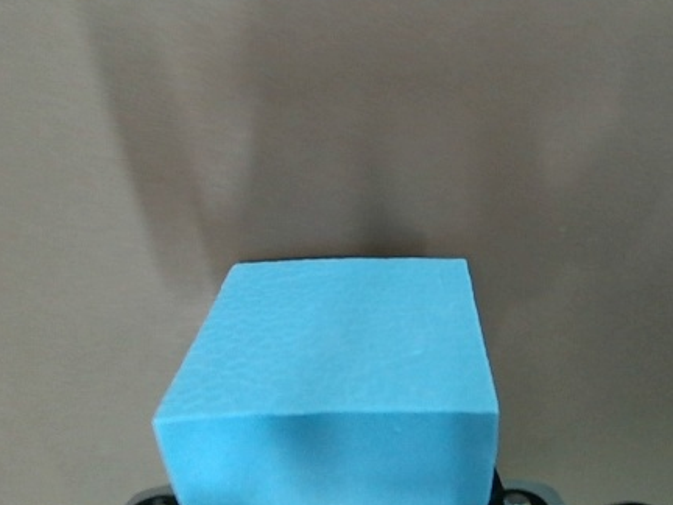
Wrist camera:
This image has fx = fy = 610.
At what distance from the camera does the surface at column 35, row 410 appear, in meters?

0.182 m

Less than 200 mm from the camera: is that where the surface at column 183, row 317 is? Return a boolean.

True

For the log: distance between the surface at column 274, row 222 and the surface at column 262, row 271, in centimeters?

1.4 cm

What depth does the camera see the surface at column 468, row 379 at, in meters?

0.104 m

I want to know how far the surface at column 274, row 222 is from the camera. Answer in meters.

0.155 m

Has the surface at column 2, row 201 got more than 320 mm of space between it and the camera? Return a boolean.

False

